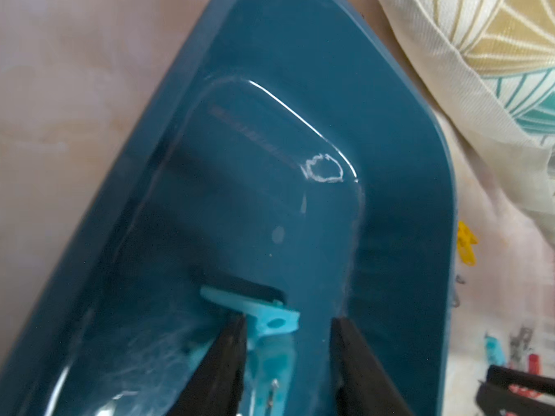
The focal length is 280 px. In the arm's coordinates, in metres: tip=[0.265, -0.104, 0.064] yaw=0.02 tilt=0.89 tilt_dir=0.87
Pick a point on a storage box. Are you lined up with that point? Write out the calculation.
Storage box: pixel (439, 172)
Going straight down, the gripper lands at: (225, 305)
Offset right in the picture ≈ 0.108 m
Offset up in the picture ≈ 0.063 m
Picture right, in the arm's axes = (cos(yaw), sin(yaw)) = (cos(0.02), sin(0.02)) = (1.000, 0.020)
Picture up, in the arm's axes = (-sin(yaw), cos(yaw)) = (-0.020, 1.000)
Move = offset right · picture right + offset up · picture up = 0.108 · (1.000, 0.020) + 0.063 · (-0.020, 1.000) = (0.107, 0.065) m
Target = tip + move = (0.265, -0.104) + (0.107, 0.065) = (0.372, -0.039) m
Length of the move = √(0.107² + 0.065²) = 0.125 m
Lined up (within 0.02 m)? 0.125 ≥ 0.02, so no
